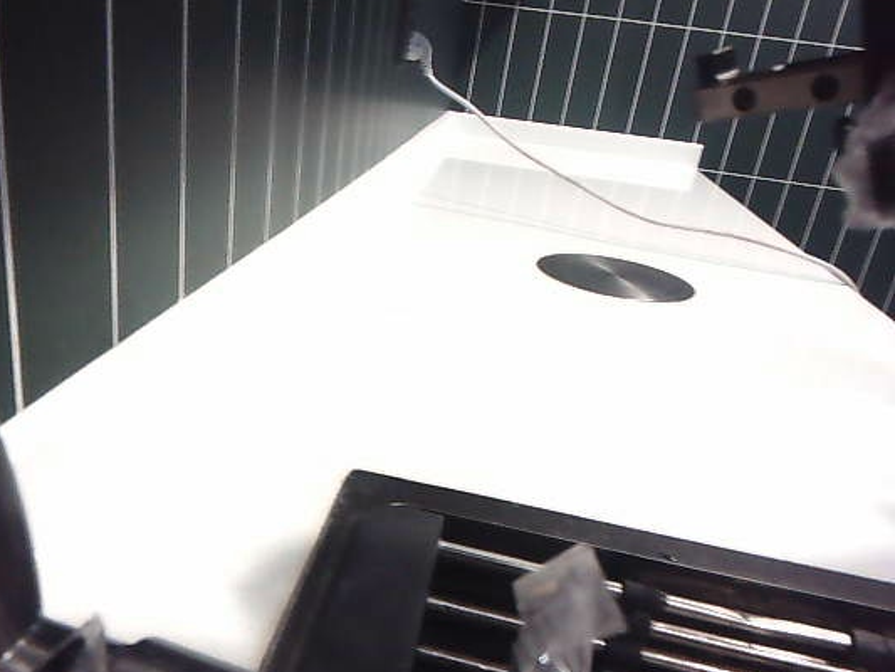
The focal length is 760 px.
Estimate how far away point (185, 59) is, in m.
0.398
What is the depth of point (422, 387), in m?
0.516
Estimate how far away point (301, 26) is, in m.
0.581
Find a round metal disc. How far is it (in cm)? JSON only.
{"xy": [620, 278], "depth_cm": 83.4}
